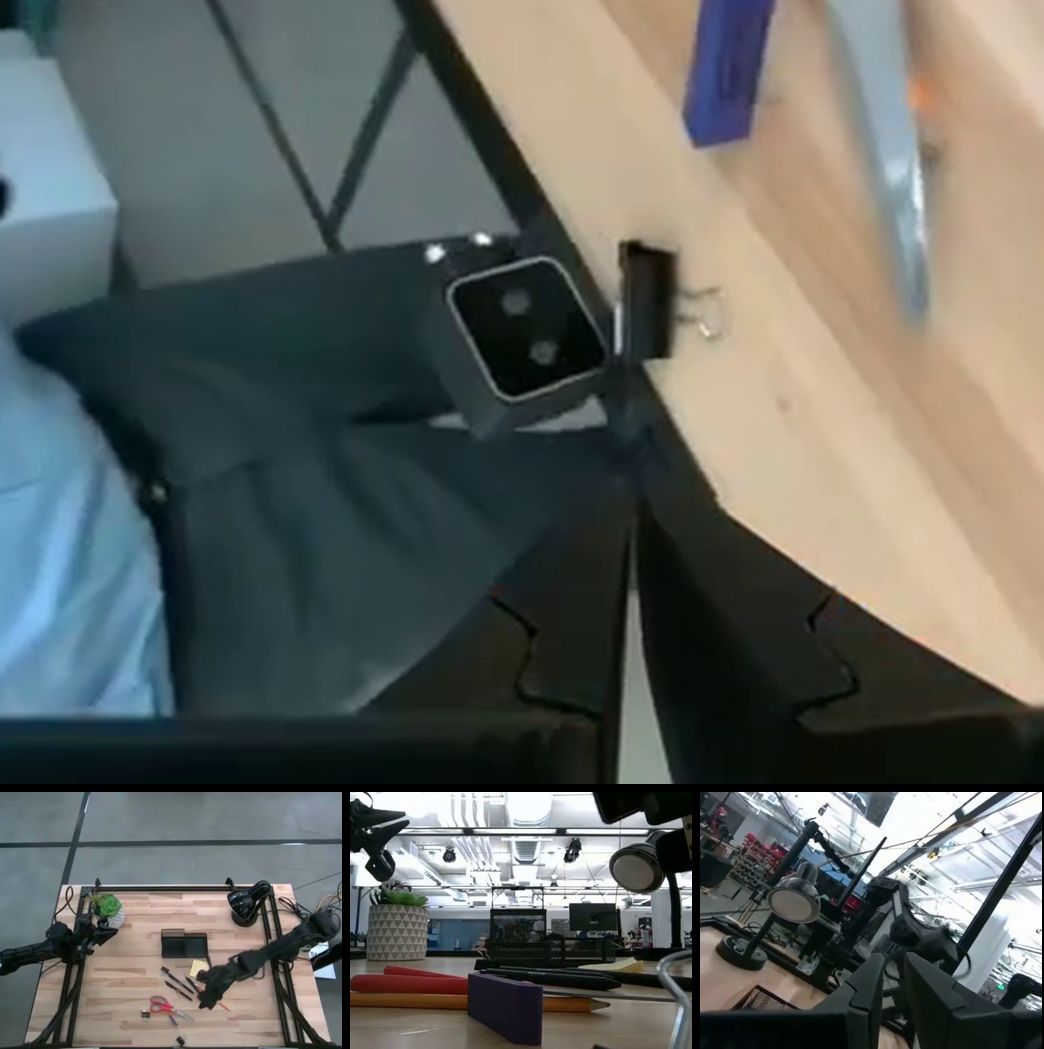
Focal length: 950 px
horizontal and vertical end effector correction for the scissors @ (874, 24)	right 6.0 cm, up 5.4 cm
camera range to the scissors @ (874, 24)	20.8 cm
